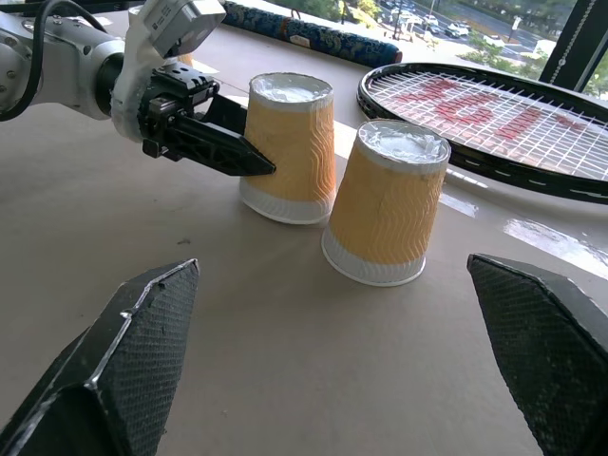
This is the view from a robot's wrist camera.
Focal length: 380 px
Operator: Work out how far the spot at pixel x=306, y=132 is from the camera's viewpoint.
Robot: 24.0 centimetres.
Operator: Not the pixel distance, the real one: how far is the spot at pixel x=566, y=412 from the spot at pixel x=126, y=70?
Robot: 27.5 centimetres.
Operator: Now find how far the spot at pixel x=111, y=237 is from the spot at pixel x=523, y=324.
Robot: 24.3 centimetres.
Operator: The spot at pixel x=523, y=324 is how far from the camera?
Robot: 7.8 centimetres.
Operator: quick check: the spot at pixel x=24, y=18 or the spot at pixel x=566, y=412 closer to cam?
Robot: The spot at pixel x=566, y=412.
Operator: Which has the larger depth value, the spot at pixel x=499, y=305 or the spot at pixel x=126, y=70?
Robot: The spot at pixel x=126, y=70.
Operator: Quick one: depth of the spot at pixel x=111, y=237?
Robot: 25.0 centimetres.
